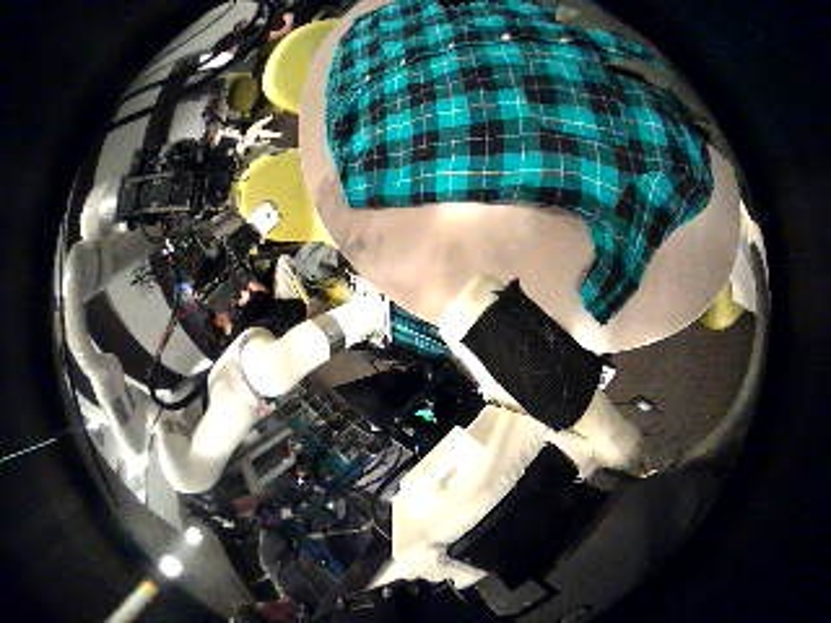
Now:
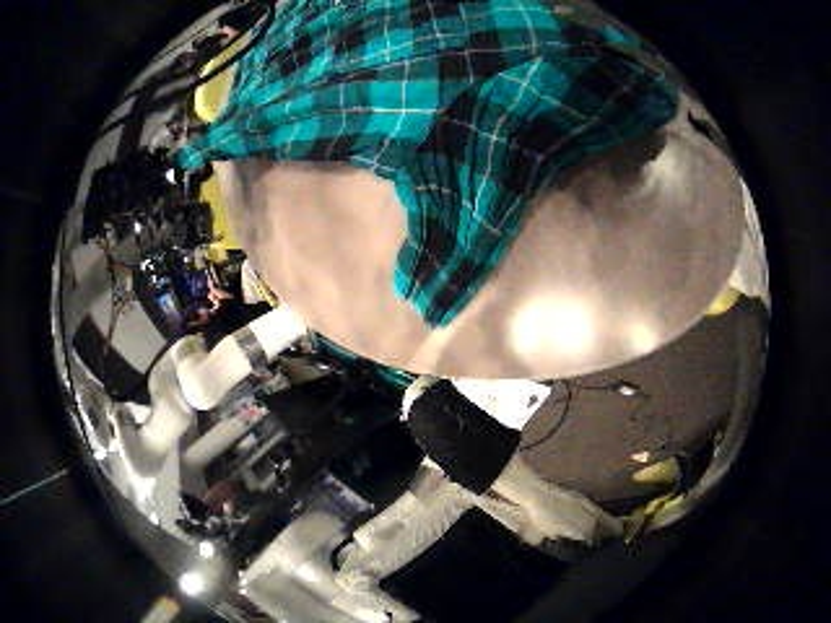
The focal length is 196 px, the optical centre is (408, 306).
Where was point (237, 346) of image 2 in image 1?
[321, 333]
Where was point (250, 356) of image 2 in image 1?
[331, 343]
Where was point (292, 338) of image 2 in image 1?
[368, 330]
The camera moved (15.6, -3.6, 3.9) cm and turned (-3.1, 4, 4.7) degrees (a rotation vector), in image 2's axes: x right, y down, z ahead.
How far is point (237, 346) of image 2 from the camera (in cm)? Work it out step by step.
In image 1: (321, 333)
Lens distortion: too large to triangulate
Depth ≈ 31.8 cm
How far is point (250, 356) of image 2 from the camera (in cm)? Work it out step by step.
In image 1: (331, 343)
Lens distortion: too large to triangulate
Depth ≈ 33.4 cm
